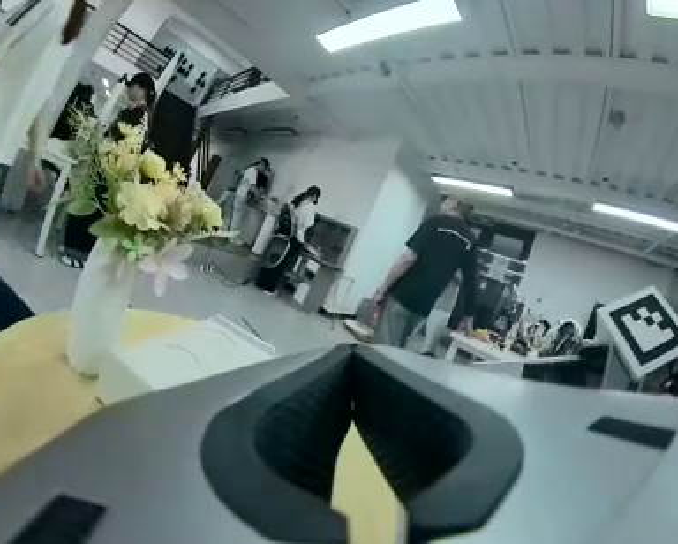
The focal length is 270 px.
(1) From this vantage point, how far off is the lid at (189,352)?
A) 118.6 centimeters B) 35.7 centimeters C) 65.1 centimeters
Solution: B)
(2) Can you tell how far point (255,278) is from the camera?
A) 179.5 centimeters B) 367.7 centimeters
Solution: B)
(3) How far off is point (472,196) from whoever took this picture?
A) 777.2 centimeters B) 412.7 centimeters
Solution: B)
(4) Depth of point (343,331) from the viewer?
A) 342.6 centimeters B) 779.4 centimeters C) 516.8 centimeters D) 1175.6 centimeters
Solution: A)
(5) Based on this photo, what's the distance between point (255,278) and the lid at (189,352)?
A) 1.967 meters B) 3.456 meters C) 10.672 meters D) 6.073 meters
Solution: B)
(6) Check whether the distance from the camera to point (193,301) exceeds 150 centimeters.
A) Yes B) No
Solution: A)
